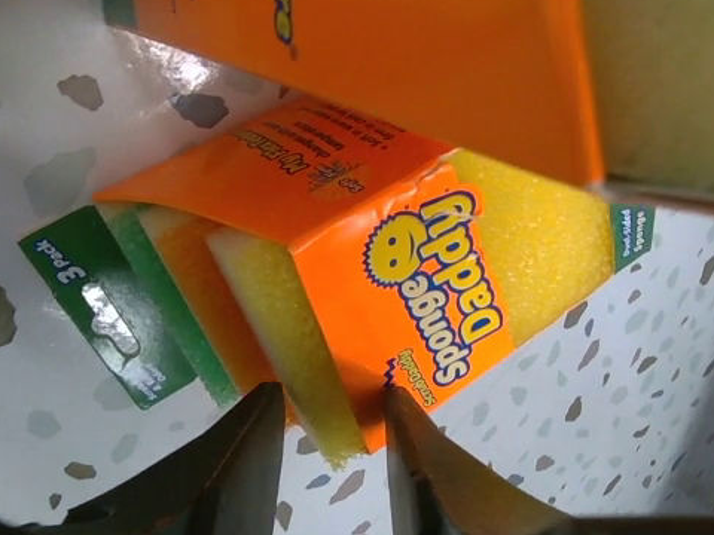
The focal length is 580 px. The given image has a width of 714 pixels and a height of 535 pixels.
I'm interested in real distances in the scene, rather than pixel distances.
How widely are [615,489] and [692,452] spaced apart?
0.381ft

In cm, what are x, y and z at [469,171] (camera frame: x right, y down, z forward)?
(2.5, -2.1, 12.9)

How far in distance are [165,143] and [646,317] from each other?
0.302 meters

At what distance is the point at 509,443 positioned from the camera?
1.047ft

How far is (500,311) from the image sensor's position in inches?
5.99

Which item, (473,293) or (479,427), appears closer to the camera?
(473,293)

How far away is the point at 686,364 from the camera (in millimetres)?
409

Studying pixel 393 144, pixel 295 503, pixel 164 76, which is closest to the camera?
pixel 393 144

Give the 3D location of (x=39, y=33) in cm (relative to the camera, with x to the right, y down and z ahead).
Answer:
(-7.2, -5.3, 13.4)

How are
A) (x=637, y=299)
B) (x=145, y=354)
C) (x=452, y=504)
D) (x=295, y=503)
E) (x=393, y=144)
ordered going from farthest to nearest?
(x=637, y=299), (x=295, y=503), (x=145, y=354), (x=393, y=144), (x=452, y=504)

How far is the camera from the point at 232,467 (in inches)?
3.61

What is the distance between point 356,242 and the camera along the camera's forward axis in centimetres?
11.9

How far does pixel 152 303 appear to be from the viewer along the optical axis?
0.173 meters

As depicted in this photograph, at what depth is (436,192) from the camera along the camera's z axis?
12.6 cm

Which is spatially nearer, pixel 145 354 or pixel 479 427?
pixel 145 354

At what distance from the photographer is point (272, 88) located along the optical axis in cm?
16.8

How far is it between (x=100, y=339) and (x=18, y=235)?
3.8 centimetres

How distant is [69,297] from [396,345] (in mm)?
92

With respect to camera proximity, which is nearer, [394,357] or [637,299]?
[394,357]

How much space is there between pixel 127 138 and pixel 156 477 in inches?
3.83

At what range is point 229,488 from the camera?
85 mm

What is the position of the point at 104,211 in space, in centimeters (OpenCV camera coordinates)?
(-6.4, -1.4, 14.8)

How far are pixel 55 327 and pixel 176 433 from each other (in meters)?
0.057
